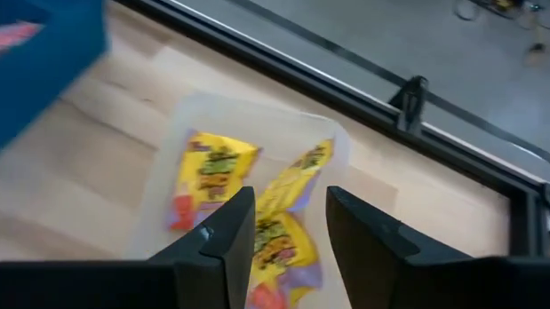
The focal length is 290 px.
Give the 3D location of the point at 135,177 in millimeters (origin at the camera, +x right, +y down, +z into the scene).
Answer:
(-116, 19, 239)

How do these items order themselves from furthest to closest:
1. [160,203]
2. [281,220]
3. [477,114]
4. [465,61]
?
1. [465,61]
2. [477,114]
3. [160,203]
4. [281,220]

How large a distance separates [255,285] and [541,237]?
27.2 centimetres

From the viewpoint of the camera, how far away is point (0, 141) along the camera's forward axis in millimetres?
220

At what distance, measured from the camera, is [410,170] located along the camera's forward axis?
29.5 centimetres

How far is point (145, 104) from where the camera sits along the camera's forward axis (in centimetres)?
26.9

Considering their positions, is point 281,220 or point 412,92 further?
point 412,92

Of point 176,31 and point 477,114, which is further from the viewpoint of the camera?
point 477,114

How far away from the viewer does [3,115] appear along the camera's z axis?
8.26 inches

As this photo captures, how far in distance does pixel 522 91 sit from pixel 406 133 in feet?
6.87

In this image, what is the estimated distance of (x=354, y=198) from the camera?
9.7 cm

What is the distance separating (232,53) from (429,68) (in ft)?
5.77

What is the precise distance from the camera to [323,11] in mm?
1744

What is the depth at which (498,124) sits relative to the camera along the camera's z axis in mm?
1642

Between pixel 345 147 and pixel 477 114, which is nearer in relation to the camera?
pixel 345 147

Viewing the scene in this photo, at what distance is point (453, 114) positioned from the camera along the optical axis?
1.61 metres

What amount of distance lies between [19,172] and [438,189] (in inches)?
14.57

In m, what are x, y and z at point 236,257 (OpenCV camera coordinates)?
(-0.009, 0.024, 0.067)

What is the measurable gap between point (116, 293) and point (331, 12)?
1968 millimetres

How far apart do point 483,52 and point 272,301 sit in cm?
230.6

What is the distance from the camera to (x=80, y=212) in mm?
219

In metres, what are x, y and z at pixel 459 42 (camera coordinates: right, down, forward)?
(1.209, -0.735, 1.890)

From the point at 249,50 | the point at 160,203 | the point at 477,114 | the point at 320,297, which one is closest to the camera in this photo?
the point at 320,297
